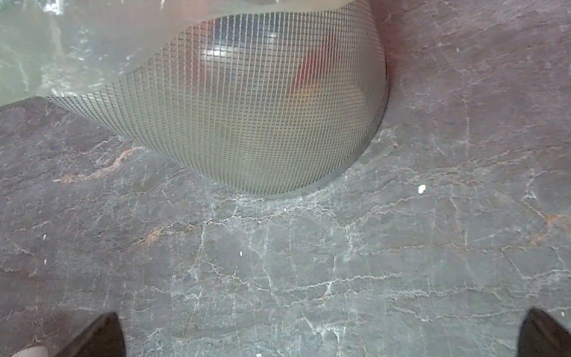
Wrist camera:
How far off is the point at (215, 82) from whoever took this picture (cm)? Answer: 21.6
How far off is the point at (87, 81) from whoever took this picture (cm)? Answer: 15.6
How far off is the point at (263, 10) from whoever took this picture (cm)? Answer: 16.0
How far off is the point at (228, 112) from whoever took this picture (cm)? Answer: 23.7
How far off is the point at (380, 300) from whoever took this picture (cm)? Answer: 32.7
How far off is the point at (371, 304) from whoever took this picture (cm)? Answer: 32.9
